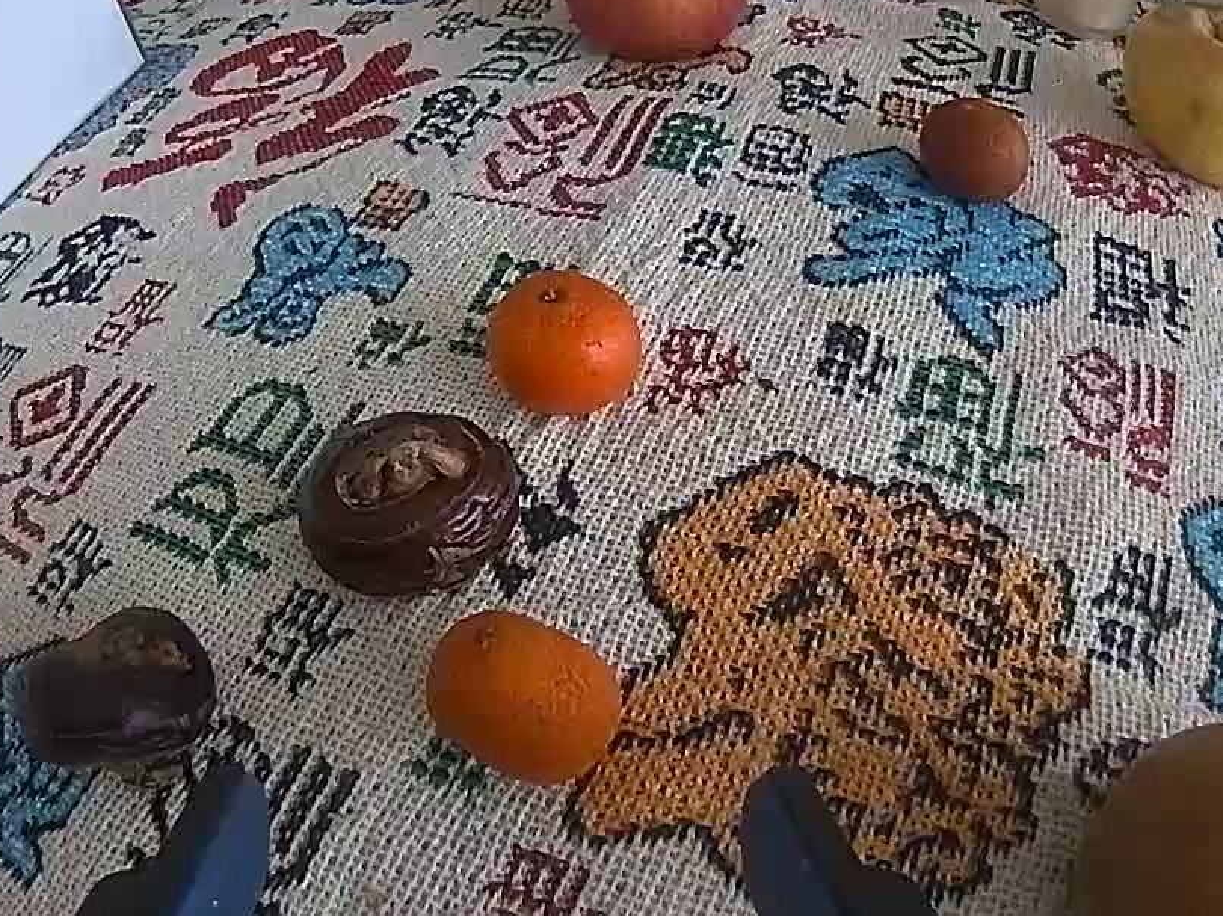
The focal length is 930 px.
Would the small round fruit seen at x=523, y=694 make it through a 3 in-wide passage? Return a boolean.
True
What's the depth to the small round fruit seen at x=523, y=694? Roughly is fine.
About 6 in.
